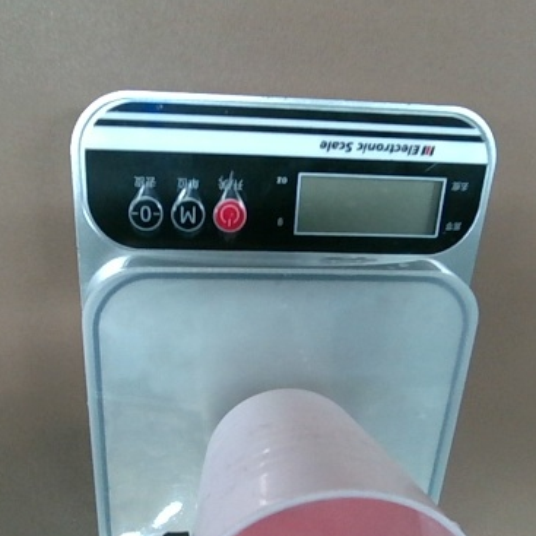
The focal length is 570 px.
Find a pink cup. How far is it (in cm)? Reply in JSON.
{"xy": [326, 526], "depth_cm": 20.1}
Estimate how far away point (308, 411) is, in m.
0.189
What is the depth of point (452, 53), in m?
0.203
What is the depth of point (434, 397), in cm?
22.5
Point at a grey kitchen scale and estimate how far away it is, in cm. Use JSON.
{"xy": [273, 241], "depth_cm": 20.4}
